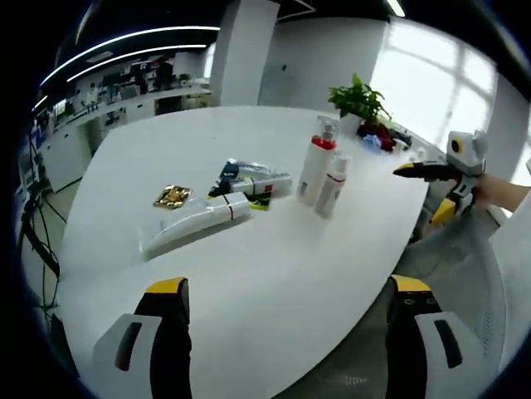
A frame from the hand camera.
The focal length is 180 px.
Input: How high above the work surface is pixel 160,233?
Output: It's 0.019 meters up.
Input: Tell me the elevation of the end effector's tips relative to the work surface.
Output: The tips are 0.093 meters up.
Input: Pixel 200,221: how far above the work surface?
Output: Its height is 0.020 meters.
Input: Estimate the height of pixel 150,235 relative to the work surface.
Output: Its height is 0.016 meters.
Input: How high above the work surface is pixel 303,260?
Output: It's 0.000 meters up.
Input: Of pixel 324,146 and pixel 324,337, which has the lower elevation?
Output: Pixel 324,337 is lower.
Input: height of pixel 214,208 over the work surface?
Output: It's 0.028 meters up.
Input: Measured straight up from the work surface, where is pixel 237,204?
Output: Its height is 0.026 meters.
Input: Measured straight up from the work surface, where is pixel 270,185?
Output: It's 0.023 meters up.
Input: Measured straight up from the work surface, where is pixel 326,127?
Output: It's 0.152 meters up.
